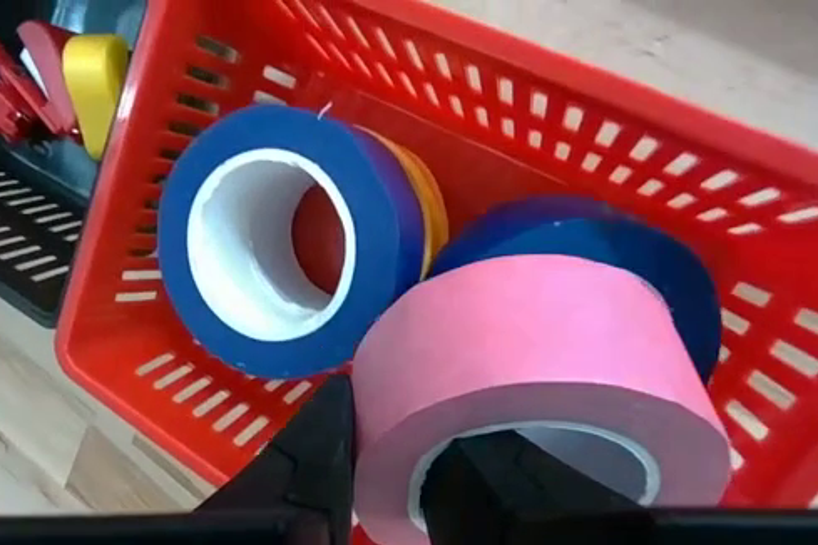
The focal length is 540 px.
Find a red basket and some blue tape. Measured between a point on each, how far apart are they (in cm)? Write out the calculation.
Red basket: at (521, 122), depth ≈ 12.2 cm
Blue tape: at (228, 258), depth ≈ 13.8 cm
Difference in the image plane ≈ 7.5 cm
Depth difference = 13.8 − 12.2 = 1.6 cm
Distance = √(difference in the image plane² + depth difference²) = √(7.5² + 1.6²) = 7.7 cm
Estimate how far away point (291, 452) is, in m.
0.072
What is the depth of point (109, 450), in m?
0.225
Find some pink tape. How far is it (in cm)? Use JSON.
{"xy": [529, 345], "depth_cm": 7.3}
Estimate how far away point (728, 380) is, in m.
0.111
